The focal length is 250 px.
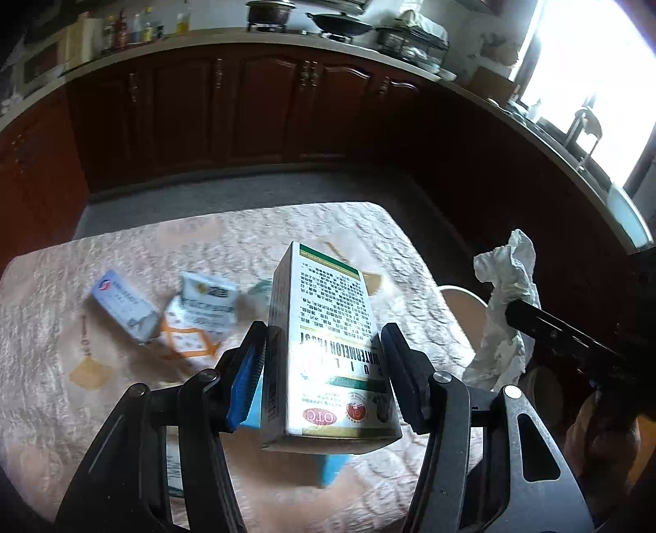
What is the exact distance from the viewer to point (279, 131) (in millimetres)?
1165

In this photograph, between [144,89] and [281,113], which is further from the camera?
[281,113]

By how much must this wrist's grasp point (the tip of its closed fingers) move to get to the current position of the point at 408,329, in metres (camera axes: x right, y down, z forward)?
(0.110, 0.046, 0.184)

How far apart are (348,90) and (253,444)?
1.43 m

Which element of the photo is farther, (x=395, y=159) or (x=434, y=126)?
(x=395, y=159)

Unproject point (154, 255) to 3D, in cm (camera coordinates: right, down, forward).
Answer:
(-24.3, -1.9, 30.1)

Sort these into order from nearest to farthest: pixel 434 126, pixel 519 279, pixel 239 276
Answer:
pixel 519 279, pixel 239 276, pixel 434 126

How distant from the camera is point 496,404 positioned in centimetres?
6.1

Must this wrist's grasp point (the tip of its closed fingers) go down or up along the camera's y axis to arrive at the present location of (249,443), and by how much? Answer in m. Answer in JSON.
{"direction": "down", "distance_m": 0.138}

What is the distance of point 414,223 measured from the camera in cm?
139.7

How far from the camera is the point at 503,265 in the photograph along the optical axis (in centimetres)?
12.6

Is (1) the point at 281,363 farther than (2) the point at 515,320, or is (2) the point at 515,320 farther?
(2) the point at 515,320

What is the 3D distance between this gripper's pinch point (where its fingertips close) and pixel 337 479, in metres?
0.17

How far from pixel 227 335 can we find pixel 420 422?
0.731 ft

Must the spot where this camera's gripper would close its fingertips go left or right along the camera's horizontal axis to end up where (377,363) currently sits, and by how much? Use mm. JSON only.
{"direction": "right", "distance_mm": 23}

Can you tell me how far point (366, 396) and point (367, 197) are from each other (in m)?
1.46

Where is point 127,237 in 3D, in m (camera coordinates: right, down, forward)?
(-0.307, -0.048, 0.304)

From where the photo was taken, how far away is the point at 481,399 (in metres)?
0.07

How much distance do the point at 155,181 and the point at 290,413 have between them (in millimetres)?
1427

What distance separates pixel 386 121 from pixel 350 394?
158.7 centimetres

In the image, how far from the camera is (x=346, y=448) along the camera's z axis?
80mm

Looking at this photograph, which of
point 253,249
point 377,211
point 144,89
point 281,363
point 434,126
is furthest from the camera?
point 434,126

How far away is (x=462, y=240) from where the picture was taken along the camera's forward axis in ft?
4.36

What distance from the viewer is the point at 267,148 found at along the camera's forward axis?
122.3 centimetres

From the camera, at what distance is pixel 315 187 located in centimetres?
139.1

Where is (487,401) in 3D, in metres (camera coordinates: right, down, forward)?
(0.055, 0.045, 0.064)

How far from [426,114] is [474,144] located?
41.1 cm
